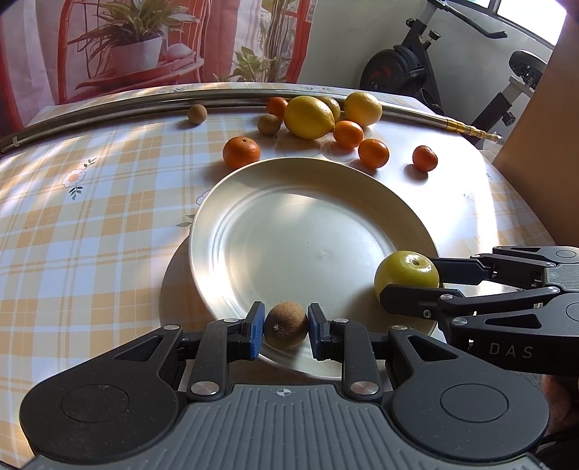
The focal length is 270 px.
(1) The lemons near (308, 117) or the surface at (201, 310): which one is farther away from the camera?
Solution: lemons near (308, 117)
(2) How far is the surface at (465, 231) away from the lemons near (308, 117) in millimeters?
Solution: 234
(3) Can you tell me whether the surface at (350, 43) or the surface at (465, 231) is closer to the camera?
Solution: surface at (465, 231)
(4) How far are the surface at (215, 198) and the surface at (201, 310) from each other in millimeters?
Solution: 86
(5) Give me the depth of the surface at (470, 62). I need it in millimeters.
Solution: 857
(6) Camera-to-surface at (215, 198) range in millimeters?
Solution: 204
